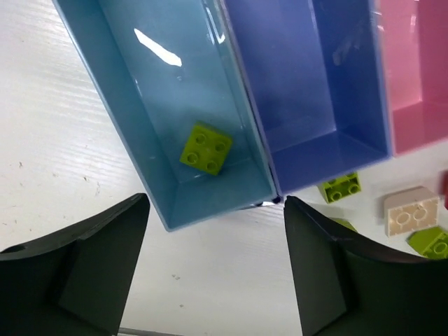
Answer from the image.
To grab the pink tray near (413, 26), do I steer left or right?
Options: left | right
right
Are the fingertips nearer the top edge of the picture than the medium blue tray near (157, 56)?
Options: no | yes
no
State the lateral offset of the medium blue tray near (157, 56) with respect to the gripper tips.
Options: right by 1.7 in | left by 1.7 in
left by 1.7 in
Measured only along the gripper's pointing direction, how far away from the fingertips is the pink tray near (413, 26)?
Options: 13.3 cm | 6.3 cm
13.3 cm
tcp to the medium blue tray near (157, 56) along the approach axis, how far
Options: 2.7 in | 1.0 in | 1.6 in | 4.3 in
4.3 in
